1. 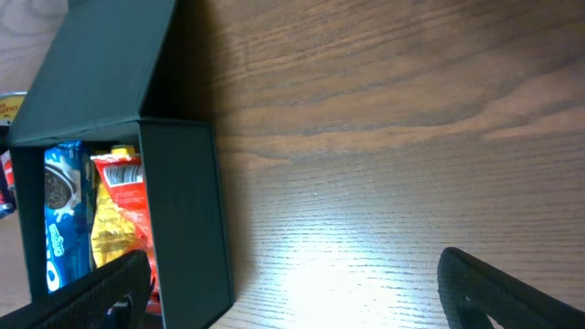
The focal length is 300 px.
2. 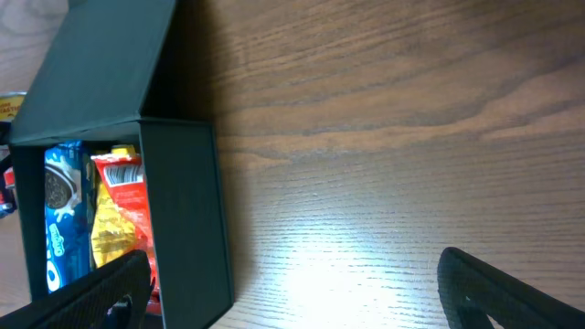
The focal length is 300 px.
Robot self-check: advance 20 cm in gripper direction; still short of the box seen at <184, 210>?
no
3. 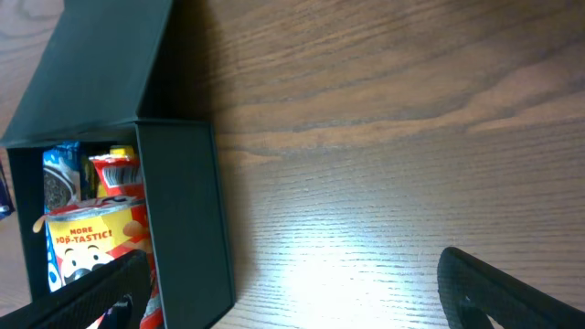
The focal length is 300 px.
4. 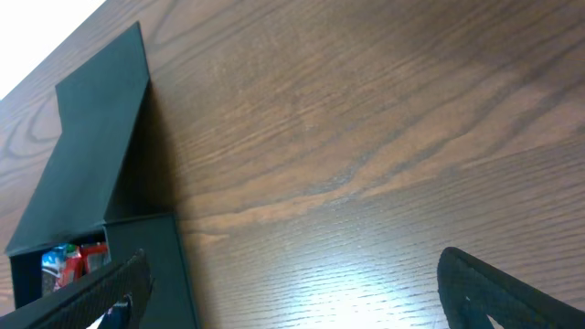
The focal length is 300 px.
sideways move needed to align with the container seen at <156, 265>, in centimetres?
13.4 to the left
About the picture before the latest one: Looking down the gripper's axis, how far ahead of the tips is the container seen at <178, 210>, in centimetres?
12.5
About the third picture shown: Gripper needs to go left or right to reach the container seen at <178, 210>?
left
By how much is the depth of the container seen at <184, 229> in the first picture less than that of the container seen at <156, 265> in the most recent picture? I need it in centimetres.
5.8
